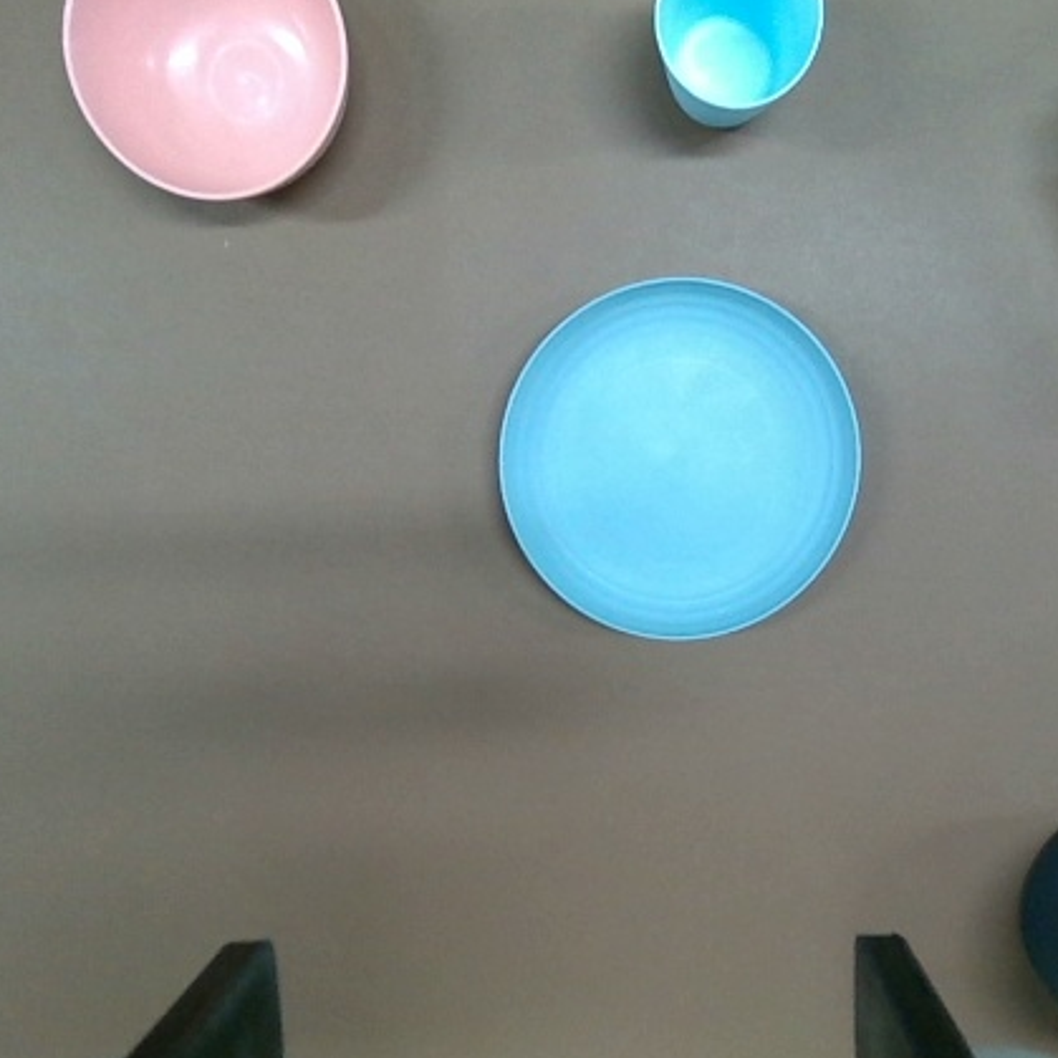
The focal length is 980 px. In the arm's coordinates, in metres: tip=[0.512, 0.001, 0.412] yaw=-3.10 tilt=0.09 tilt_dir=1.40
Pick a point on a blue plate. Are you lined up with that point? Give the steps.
Blue plate: pixel (683, 427)
Spot straight below the gripper: (622, 552)
Error right in the image ~ 0.035 m
Error up in the image ~ 0.071 m
Image right, in the arm's axes = (cos(yaw), sin(yaw)) = (cos(-3.10), sin(-3.10)) = (-0.999, -0.042)
Image up, in the arm's axes = (-sin(yaw), cos(yaw)) = (0.042, -0.999)
Move = error right * image right + error up * image up = 0.035 * (-0.999, -0.042) + 0.071 * (0.042, -0.999) = (-0.032, -0.072) m
Target = tip + move = (0.512, 0.001) + (-0.032, -0.072) = (0.480, -0.071) m
Length of the move = sqrt((-0.032)**2 + (-0.072)**2) = 0.079 m
Lined up (within 0.02 m)? 0.079 >= 0.02, so no
